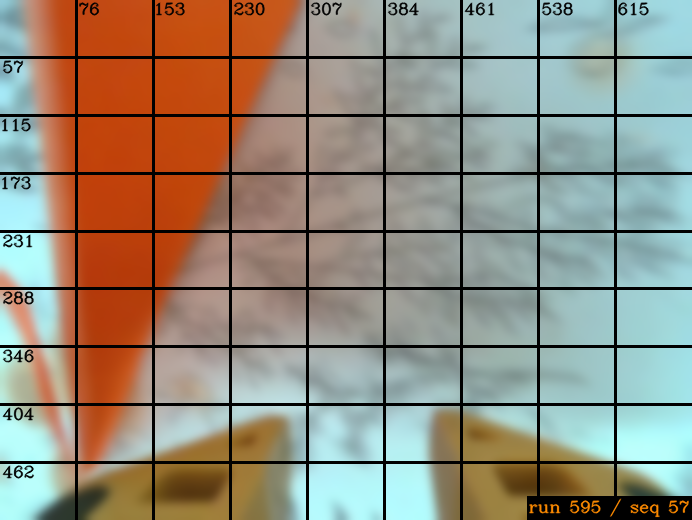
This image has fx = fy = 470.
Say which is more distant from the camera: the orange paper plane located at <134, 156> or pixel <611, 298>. The orange paper plane located at <134, 156>
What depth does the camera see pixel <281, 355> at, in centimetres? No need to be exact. Approximately 14 centimetres
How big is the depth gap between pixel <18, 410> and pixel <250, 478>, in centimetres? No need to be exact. Approximately 13 centimetres
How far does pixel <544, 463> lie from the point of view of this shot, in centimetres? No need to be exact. Approximately 7 centimetres
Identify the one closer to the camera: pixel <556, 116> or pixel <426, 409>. Pixel <556, 116>
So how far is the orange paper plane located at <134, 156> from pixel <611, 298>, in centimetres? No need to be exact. Approximately 13 centimetres
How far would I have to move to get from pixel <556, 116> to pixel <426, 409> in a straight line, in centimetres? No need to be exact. Approximately 8 centimetres
